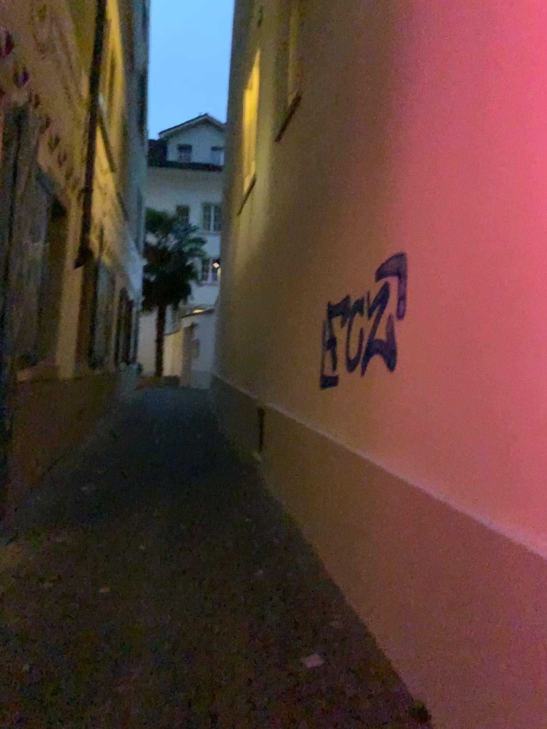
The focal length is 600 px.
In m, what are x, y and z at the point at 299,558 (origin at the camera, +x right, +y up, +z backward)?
(0.17, -1.26, -3.78)

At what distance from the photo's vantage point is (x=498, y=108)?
1956 mm

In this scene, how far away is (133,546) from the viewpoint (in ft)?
13.0

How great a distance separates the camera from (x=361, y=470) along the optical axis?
3.03m

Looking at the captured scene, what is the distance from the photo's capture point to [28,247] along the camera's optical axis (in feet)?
12.9

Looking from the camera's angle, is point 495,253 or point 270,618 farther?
point 270,618

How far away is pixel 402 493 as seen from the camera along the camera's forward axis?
8.32ft

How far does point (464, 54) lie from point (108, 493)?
413 cm

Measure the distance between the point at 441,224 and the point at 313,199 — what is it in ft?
7.34

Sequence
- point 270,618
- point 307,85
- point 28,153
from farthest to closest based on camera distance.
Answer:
point 307,85 > point 28,153 > point 270,618

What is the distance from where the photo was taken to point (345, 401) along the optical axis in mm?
3498

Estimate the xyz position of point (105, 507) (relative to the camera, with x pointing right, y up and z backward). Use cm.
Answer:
(-130, -118, -471)

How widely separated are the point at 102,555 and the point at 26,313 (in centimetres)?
169

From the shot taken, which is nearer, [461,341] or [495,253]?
[495,253]

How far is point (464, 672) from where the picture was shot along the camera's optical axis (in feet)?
6.36

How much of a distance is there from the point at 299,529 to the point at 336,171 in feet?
8.08

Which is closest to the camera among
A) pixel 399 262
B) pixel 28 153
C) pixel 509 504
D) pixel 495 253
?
pixel 509 504

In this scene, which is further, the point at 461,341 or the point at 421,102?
the point at 421,102

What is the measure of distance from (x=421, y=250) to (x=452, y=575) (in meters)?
1.30

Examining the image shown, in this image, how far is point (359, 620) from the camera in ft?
9.51

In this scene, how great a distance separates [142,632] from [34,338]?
2.53 metres

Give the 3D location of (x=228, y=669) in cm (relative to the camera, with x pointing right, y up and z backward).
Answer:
(-19, -131, -252)

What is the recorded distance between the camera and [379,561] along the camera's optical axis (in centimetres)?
278
